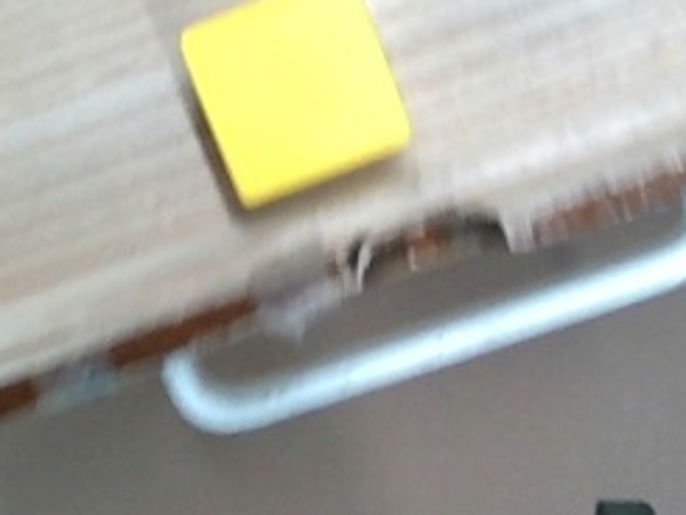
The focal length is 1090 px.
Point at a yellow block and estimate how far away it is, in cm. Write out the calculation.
Pixel: (303, 107)
Edge pixels: (207, 121), (382, 54)
Apparent size = √((382 − 207)² + (121 − 54)²) = 187 px
True size ≈ 4.9 cm
Depth = focal length × true size ÷ apparent size = 1090 × 4.9 ÷ 187 = 28.6 cm
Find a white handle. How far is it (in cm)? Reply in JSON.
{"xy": [217, 407], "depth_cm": 31.1}
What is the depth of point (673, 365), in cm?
44.1
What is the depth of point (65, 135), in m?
0.335
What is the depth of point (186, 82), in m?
0.333
